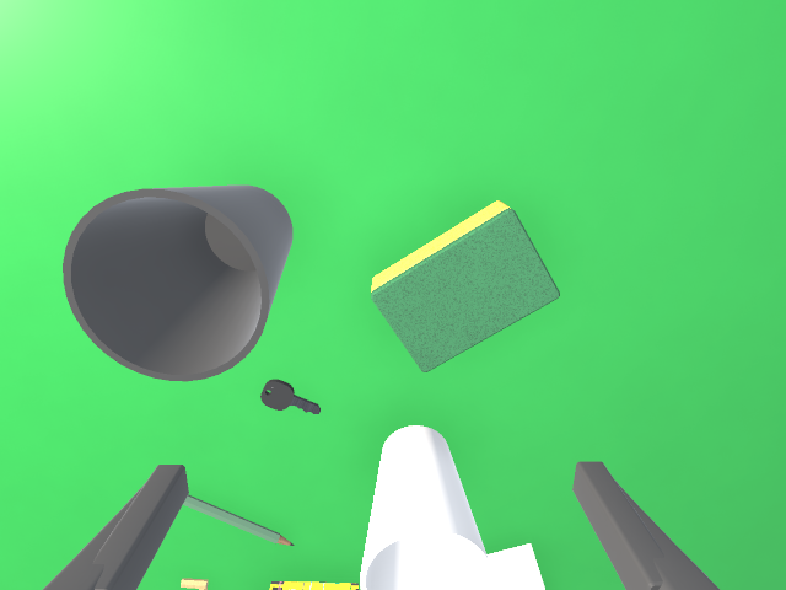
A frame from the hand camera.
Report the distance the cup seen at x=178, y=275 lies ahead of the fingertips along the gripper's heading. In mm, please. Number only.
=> 134
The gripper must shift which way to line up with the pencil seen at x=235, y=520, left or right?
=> left
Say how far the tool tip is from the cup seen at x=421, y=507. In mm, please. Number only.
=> 137
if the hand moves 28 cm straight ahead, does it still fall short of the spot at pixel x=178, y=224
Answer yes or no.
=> no
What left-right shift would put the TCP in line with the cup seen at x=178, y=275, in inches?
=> 4.2 left
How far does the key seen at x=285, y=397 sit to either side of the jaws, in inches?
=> 2.6 left
